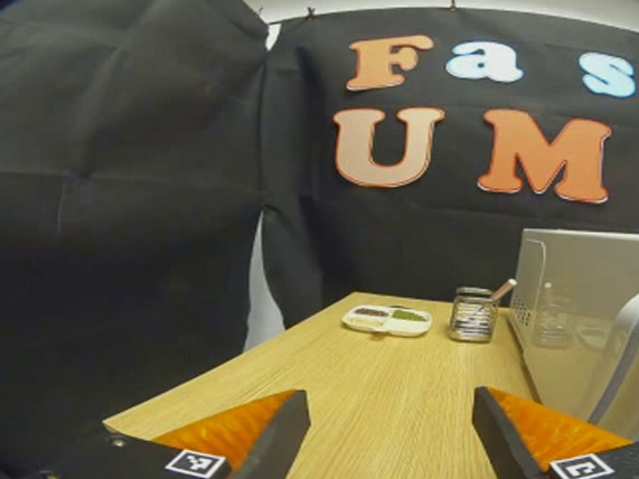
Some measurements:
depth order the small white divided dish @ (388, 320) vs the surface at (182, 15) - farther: the surface at (182, 15)
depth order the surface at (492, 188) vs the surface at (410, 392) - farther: the surface at (492, 188)
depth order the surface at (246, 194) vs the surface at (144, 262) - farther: the surface at (246, 194)
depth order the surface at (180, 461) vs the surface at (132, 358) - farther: the surface at (132, 358)
